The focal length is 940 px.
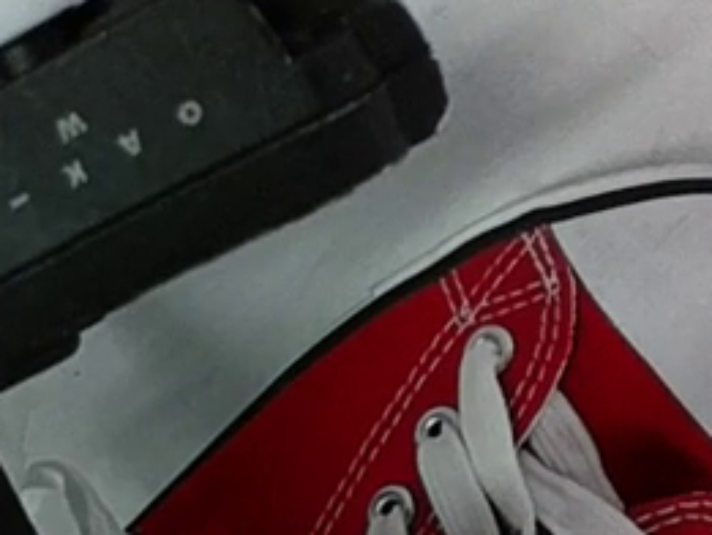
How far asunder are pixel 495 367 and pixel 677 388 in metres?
0.032

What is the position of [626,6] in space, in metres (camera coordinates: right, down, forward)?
(0.066, -0.063, 0.216)

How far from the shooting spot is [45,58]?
6.8 cm

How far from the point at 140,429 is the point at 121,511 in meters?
0.019

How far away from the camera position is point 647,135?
208mm

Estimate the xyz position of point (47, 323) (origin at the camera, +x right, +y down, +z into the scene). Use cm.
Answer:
(-2.6, 0.4, 7.5)

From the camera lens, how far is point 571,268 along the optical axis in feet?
0.537

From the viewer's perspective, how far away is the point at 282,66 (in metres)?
0.069

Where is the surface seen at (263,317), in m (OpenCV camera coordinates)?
(-0.021, 0.011, 0.208)

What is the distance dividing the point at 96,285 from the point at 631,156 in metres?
0.160

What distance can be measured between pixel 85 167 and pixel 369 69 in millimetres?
23

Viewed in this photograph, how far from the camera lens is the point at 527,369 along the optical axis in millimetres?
159

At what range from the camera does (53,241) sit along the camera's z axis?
0.071 m

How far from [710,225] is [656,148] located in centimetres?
5.2

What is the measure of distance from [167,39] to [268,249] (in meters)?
0.145

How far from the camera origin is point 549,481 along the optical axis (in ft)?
0.496

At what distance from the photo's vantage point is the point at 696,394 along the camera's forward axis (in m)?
0.152

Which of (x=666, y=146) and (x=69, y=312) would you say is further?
(x=666, y=146)

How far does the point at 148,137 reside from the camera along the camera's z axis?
69mm
